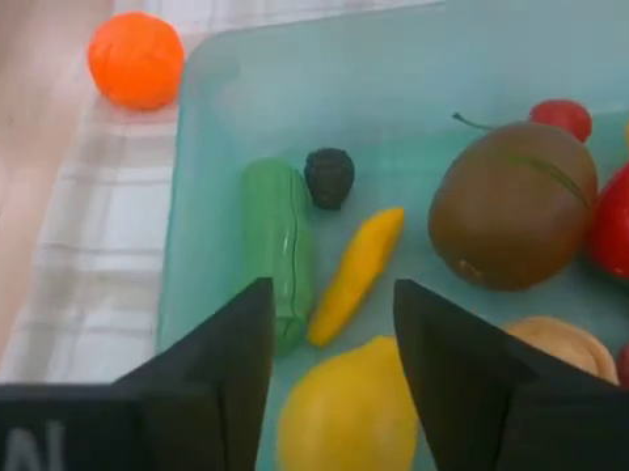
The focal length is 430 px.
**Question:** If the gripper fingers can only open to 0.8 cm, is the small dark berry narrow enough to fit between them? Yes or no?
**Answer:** no

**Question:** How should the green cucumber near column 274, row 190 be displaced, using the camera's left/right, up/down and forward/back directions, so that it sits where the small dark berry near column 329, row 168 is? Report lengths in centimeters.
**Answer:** right 2.4; up 1.0; forward 0.7

